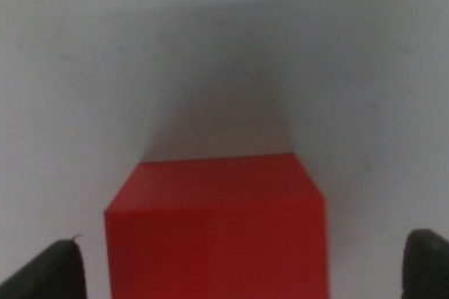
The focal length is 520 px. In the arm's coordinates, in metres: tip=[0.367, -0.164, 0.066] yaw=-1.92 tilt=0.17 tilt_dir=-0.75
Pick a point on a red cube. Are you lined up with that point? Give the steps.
Red cube: at (215, 221)
Where the gripper would land: (243, 272)
Error right in the picture: about -0.006 m
Error up in the picture: about 0.013 m
Picture right, in the arm's axes = (cos(yaw), sin(yaw)) = (cos(-1.92), sin(-1.92)) = (-0.342, -0.940)
Picture up, in the arm's axes = (-sin(yaw), cos(yaw)) = (0.940, -0.342)
Move = error right * picture right + error up * picture up = -0.006 * (-0.342, -0.940) + 0.013 * (0.940, -0.342) = (0.014, 0.001) m
Target = tip + move = (0.367, -0.164) + (0.014, 0.001) = (0.381, -0.163) m
Length of the move = sqrt(0.014^2 + 0.001^2) = 0.014 m
Lined up (within 0.02 m)? 0.014 < 0.02, so yes
